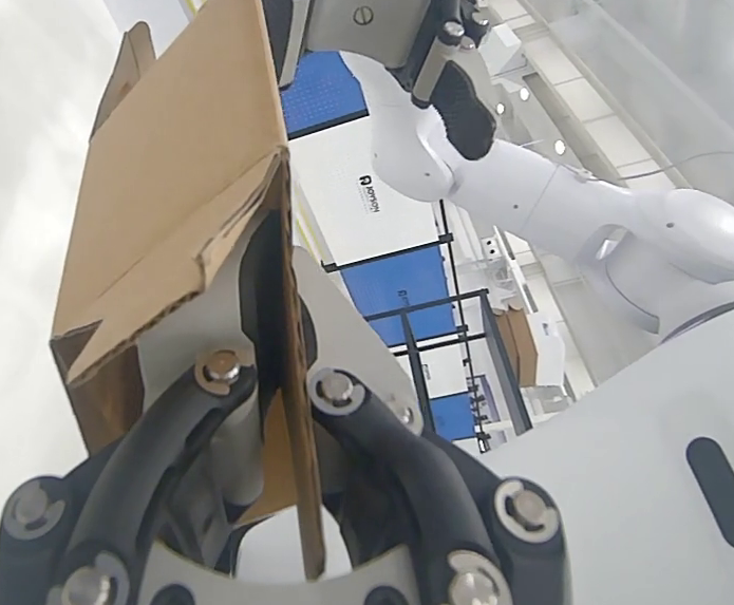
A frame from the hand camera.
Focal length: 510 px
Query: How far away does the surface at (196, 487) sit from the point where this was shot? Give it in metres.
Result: 0.08 meters
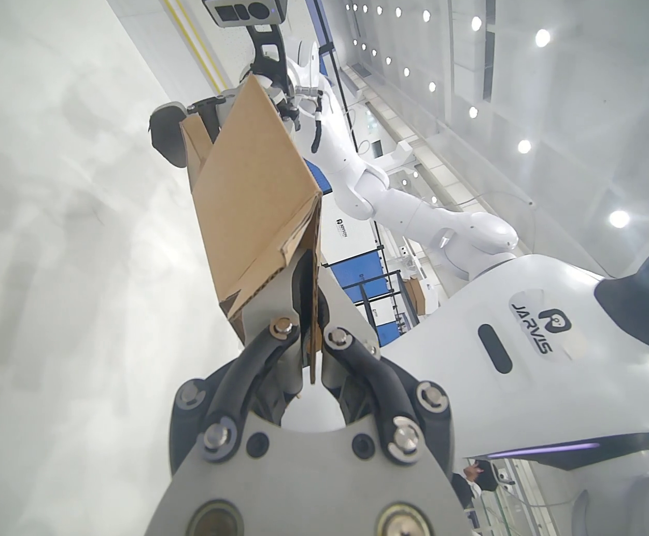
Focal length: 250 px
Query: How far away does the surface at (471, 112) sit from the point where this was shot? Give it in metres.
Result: 4.52 meters
